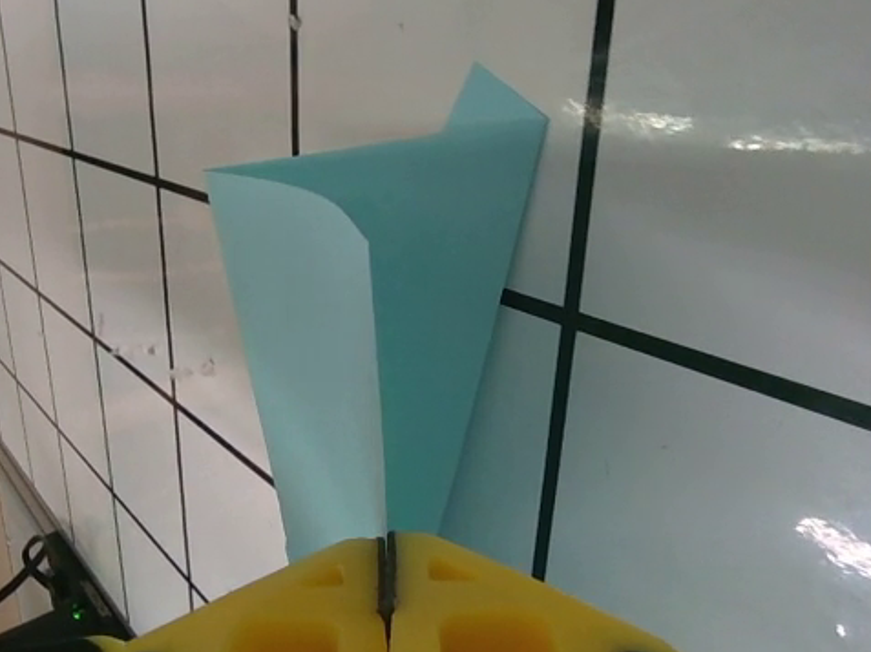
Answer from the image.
How far ahead, along the approach direction, is the paper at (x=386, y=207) from the gripper fingers?
(A) 7.8 centimeters
(B) 31.8 centimeters
(C) 12.5 centimeters
(D) 19.9 centimeters
Answer: (A)
Looking through the wrist camera, do I go up or down to face the paper head-on?
(A) up
(B) down
Answer: (A)
